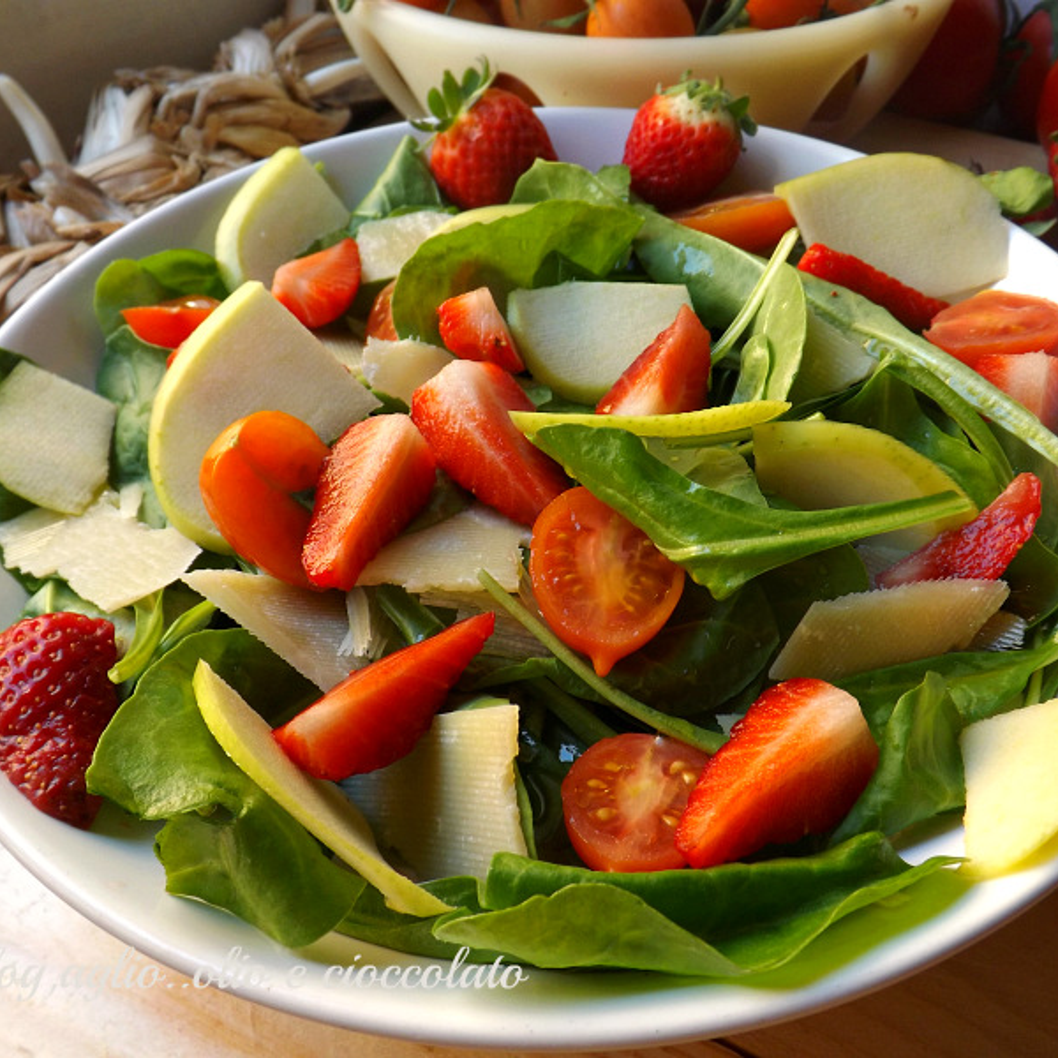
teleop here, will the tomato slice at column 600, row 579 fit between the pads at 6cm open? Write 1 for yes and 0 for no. 1
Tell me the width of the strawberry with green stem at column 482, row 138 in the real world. Around 3.2cm across.
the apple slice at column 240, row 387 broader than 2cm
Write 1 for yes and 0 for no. 1
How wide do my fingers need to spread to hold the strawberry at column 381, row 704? I'd estimate 1.7cm.
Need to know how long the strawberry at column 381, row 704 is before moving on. 4.2cm end to end.
